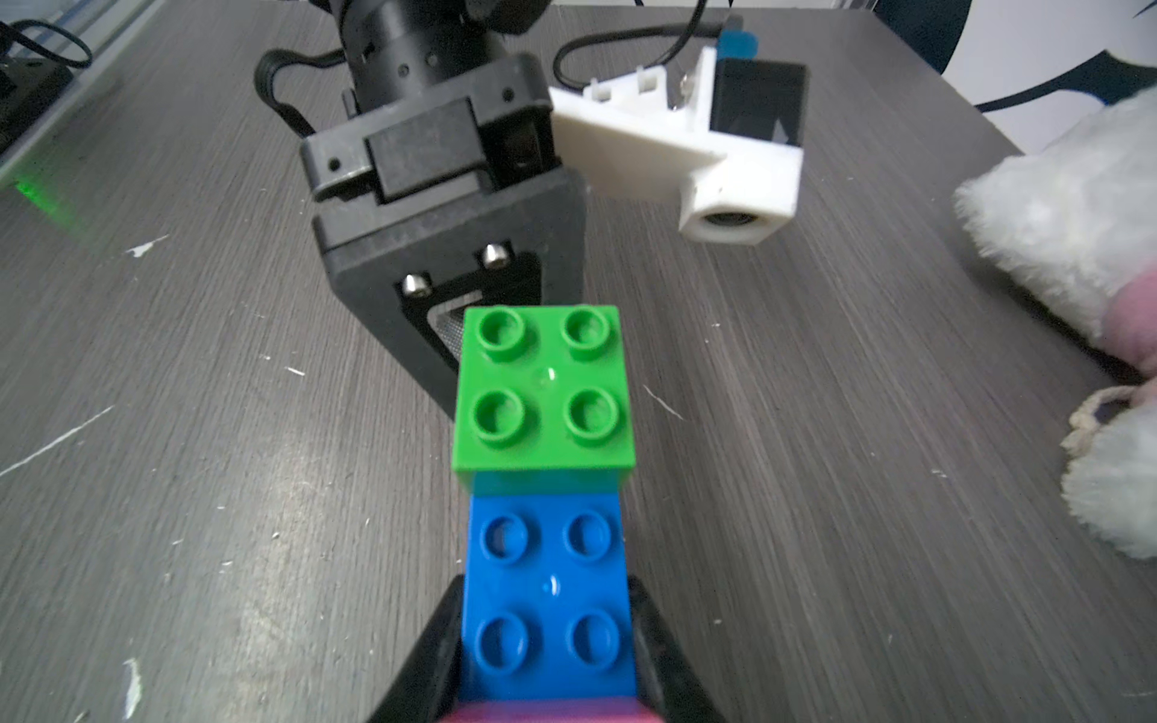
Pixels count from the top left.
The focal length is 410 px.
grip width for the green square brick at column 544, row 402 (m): 0.033
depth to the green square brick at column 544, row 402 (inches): 3.1
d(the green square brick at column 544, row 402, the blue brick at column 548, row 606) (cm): 3.6
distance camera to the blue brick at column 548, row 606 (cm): 7.6
